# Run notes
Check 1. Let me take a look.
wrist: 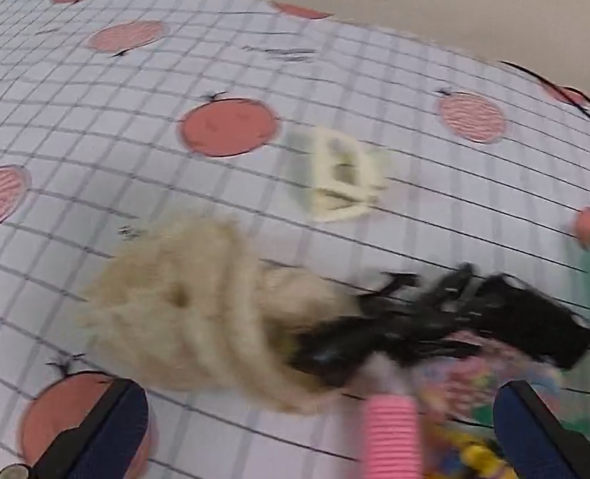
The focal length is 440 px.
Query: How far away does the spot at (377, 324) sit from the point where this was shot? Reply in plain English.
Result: It's roughly 17.5 cm from the lens.
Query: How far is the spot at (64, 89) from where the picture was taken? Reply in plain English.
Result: The camera is 31.0 cm from the spot at (64, 89).
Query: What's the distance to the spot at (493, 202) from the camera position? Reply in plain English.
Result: Maybe 27.0 cm.
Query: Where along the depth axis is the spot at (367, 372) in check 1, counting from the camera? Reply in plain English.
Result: The spot at (367, 372) in check 1 sits about 19.6 cm away.
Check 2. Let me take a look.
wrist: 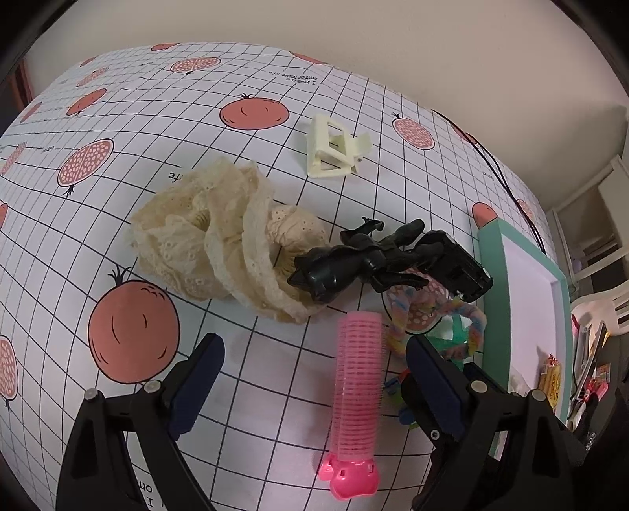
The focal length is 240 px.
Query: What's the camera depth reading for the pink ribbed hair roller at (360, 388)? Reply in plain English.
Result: The pink ribbed hair roller at (360, 388) sits about 10.8 cm away.
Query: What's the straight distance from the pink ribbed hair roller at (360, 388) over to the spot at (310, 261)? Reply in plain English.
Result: I get 6.7 cm.
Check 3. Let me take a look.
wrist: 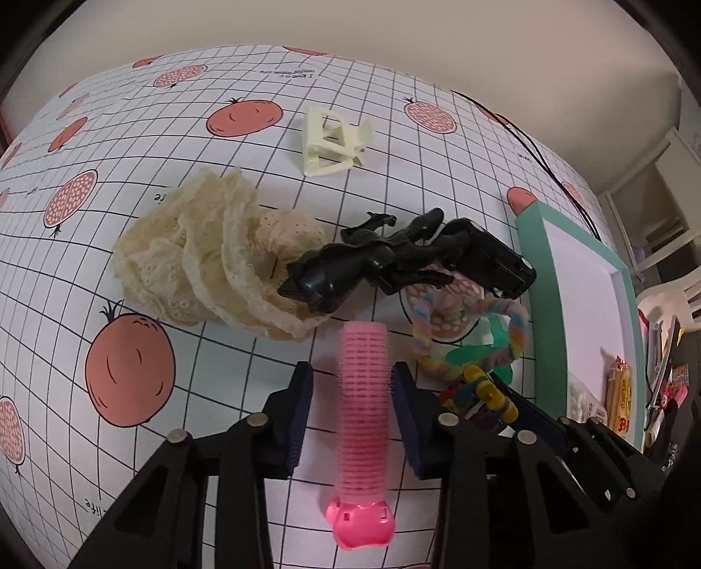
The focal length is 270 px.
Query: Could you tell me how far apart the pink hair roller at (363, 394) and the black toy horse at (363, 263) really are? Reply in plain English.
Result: ~5.6 cm
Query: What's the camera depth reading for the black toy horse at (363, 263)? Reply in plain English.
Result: About 11.6 cm from the camera.
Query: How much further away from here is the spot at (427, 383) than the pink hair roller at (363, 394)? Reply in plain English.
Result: Approximately 2.9 cm.
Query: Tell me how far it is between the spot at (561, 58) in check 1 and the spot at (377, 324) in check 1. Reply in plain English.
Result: The distance is about 41.8 cm.
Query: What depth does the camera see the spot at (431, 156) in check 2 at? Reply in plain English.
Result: Estimated at 23.7 cm.
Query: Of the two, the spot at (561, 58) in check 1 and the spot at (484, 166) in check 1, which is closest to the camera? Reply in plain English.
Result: Closer: the spot at (484, 166) in check 1
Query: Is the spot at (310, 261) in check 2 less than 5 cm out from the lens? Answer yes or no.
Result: No
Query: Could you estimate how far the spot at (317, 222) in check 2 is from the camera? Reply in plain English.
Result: Maybe 13.9 cm.
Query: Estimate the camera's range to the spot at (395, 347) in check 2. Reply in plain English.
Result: It's 13.9 cm away.
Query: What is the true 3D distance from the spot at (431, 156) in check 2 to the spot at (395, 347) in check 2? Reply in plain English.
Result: About 22.5 cm.
